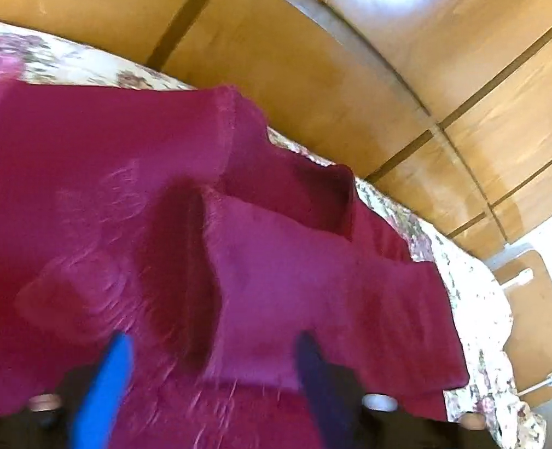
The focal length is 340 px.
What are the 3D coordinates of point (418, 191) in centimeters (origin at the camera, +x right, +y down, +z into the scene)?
(28.1, -6.7, 62.2)

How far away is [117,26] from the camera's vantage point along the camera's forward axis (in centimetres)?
26.6

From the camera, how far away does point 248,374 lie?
137mm

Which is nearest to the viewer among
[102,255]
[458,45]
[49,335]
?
[49,335]

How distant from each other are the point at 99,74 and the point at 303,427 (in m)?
0.266

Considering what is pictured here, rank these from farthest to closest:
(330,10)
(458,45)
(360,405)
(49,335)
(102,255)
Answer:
(458,45) > (330,10) > (102,255) > (49,335) > (360,405)

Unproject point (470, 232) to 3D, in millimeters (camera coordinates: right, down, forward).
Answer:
(532, 8, 807)

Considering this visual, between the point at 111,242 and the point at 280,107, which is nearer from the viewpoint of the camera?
the point at 111,242

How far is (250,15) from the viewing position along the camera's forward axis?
29.6 cm

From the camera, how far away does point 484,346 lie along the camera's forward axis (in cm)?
57.0

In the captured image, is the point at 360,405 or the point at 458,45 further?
the point at 458,45

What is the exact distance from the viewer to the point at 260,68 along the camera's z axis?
1.154 ft

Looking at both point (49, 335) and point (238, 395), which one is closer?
point (49, 335)

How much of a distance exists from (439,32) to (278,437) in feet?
1.475

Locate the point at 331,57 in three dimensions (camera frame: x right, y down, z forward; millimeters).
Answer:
(71, -194, 358)

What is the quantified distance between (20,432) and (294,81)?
0.401 m

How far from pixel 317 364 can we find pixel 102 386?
6.1 centimetres

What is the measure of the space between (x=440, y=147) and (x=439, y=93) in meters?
0.120

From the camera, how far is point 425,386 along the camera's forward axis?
253 millimetres

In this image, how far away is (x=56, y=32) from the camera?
0.798 ft

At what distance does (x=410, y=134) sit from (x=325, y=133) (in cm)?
14.7

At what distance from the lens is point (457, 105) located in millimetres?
450

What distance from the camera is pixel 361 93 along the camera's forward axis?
1.346ft
